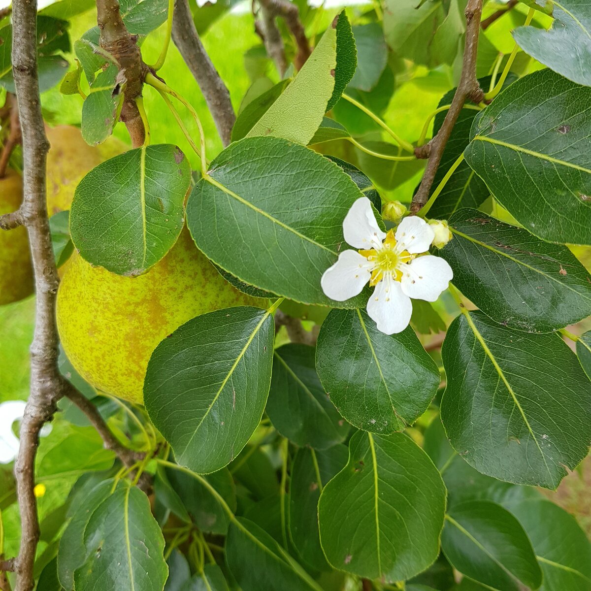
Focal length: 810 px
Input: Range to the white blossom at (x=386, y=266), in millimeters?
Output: It's roughly 219 mm from the lens.
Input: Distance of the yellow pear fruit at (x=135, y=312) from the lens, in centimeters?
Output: It's 25.1 cm away.
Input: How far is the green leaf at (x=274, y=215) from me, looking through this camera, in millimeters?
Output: Somewhere near 209 mm.
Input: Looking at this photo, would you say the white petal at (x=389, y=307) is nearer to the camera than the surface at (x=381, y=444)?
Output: Yes.
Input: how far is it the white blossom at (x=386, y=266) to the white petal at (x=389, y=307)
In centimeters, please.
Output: Somewhere around 1.1 cm.
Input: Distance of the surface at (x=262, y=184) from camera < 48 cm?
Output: Yes.
